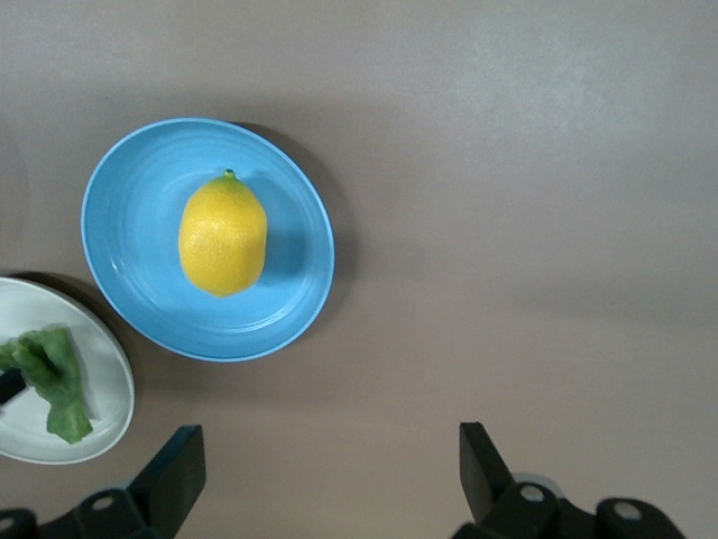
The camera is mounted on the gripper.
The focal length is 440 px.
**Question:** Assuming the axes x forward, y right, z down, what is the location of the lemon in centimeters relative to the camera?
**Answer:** [29.1, -9.1, -2.3]

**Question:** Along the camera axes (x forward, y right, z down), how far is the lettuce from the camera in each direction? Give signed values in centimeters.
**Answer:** [38.7, -27.8, 9.5]

